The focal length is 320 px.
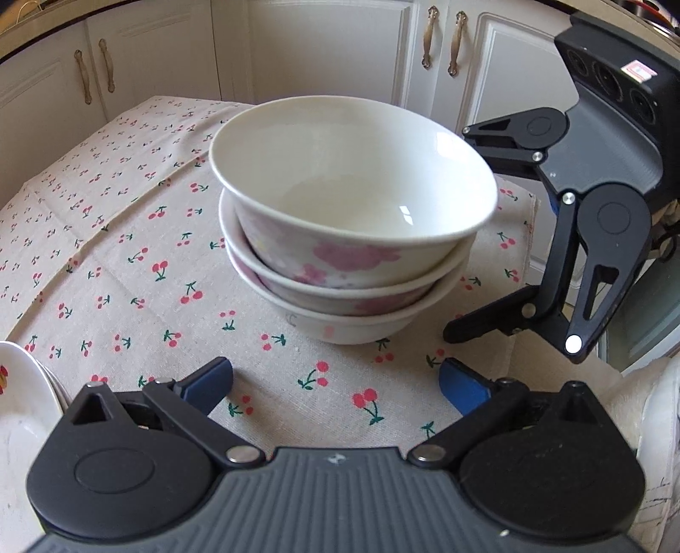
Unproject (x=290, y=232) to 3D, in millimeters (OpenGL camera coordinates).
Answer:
(-12, 14, -81)

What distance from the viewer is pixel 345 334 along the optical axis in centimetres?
12.3

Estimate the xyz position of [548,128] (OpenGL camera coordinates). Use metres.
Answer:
(0.130, 0.097, -0.146)

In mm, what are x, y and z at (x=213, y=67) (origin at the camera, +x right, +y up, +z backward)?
(-364, 646, -723)

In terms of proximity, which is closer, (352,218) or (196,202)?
(352,218)

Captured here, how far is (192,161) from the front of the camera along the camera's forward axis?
0.264 m

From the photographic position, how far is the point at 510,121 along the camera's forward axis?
17.4cm

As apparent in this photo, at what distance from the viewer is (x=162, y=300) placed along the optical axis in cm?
17.4

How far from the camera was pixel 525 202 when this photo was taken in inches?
9.69

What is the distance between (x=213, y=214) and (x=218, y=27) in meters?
0.822

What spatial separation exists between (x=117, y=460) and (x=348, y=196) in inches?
5.90

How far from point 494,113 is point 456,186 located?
55.1 centimetres

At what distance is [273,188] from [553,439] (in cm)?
14.5

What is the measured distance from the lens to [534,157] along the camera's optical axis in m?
0.148

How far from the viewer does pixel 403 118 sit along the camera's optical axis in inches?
5.61

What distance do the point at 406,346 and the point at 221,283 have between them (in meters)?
0.113

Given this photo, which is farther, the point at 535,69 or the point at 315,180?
the point at 535,69

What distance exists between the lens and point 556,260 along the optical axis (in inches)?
4.68

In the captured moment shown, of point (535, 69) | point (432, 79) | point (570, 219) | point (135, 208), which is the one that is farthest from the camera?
point (432, 79)

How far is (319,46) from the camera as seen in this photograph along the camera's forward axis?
0.586 metres

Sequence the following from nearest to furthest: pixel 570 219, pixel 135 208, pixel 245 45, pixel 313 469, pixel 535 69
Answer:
pixel 313 469 → pixel 570 219 → pixel 135 208 → pixel 535 69 → pixel 245 45

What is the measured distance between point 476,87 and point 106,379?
0.697 m

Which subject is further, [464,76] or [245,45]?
[245,45]
